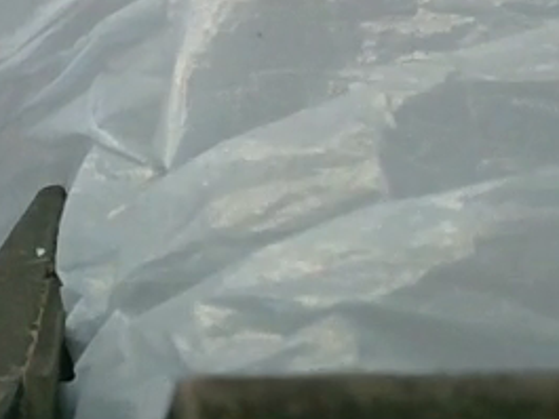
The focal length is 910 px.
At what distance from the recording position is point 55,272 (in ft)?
0.34

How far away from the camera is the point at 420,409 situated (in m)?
0.04

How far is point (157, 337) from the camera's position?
3.49 inches

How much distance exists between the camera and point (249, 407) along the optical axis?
1.34 inches
